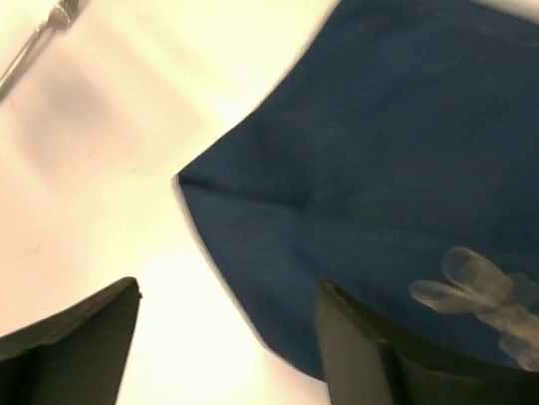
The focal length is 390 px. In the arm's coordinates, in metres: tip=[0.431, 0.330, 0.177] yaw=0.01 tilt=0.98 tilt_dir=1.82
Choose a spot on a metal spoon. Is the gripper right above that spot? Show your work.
Metal spoon: at (64, 19)
Where the gripper would land: (301, 275)
Error right in the image ≈ -0.232 m
Error up in the image ≈ 0.248 m
Image right, in the arm's axes = (cos(yaw), sin(yaw)) = (cos(0.01), sin(0.01)) = (1.000, 0.010)
Image up, in the arm's axes = (-sin(yaw), cos(yaw)) = (-0.010, 1.000)
Move = error right × image right + error up × image up = -0.232 × (1.000, 0.010) + 0.248 × (-0.010, 1.000) = (-0.234, 0.246) m
Goal = tip + move = (0.431, 0.330) + (-0.234, 0.246) = (0.197, 0.576) m
Distance to move = √((-0.234)² + 0.246²) = 0.340 m
Lined up (within 0.02 m)? 0.340 ≥ 0.02, so no
